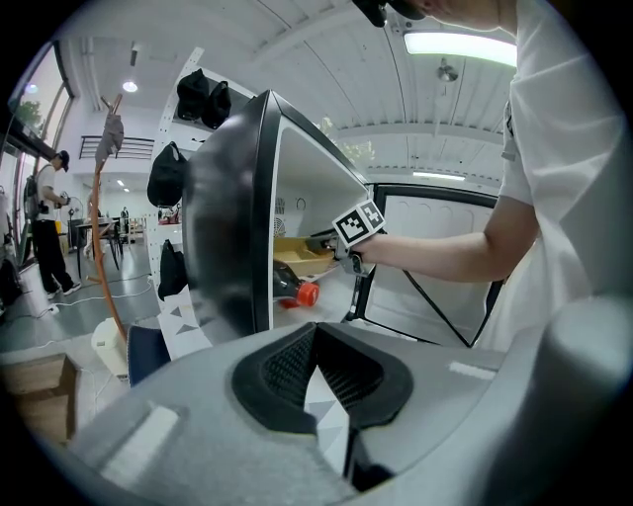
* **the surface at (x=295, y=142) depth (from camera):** 6.9 inches
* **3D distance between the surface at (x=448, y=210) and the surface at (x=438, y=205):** 1.2 inches
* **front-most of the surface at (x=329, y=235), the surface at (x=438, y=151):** the surface at (x=329, y=235)
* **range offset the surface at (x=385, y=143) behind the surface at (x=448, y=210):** 83.6 inches
